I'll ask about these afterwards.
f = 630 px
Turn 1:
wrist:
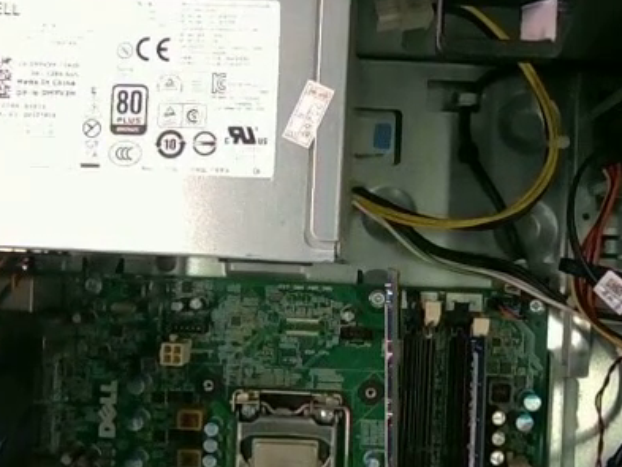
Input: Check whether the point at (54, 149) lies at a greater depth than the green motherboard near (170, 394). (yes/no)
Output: No.
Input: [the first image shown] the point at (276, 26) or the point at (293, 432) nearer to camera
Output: The point at (276, 26).
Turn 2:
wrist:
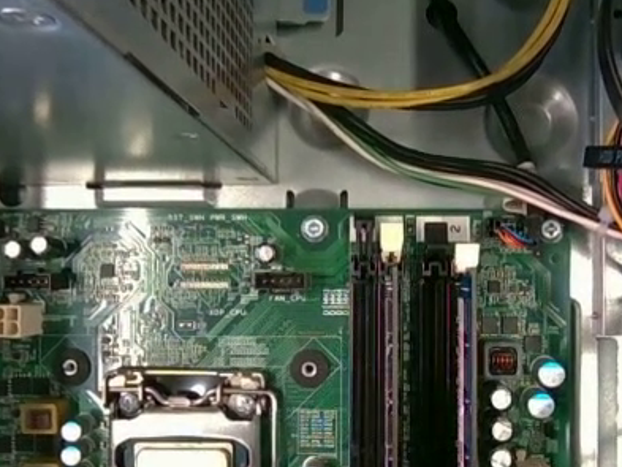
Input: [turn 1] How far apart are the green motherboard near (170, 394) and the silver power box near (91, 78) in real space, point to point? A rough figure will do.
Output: 0.18 m.
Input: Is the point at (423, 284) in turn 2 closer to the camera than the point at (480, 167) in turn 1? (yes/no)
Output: Yes.
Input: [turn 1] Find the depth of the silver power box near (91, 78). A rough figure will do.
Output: 0.15 m.
